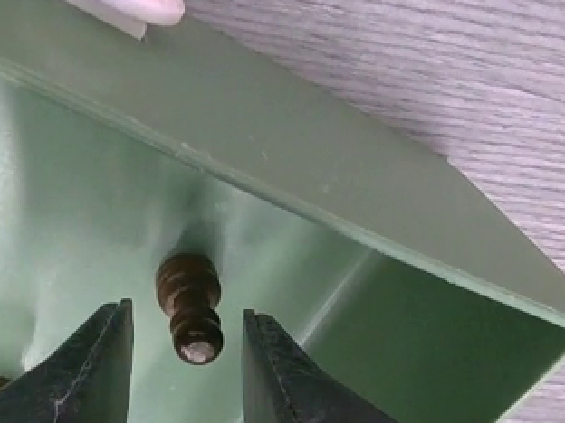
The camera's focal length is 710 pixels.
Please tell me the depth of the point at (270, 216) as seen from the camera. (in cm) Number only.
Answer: 16.9
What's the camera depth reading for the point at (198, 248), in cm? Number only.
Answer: 16.9
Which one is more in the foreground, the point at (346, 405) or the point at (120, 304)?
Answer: point at (346, 405)
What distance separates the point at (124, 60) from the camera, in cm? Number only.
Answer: 9.5
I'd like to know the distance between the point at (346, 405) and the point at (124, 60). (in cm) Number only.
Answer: 5.5
